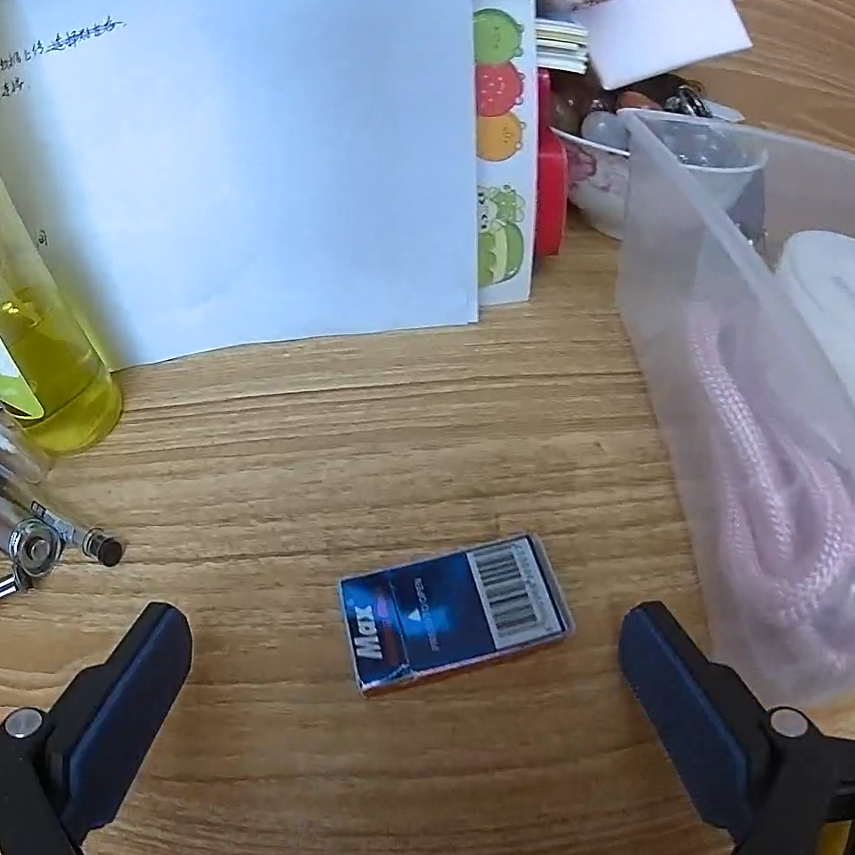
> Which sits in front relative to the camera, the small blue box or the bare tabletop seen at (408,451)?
small blue box
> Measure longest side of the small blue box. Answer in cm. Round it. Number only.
5
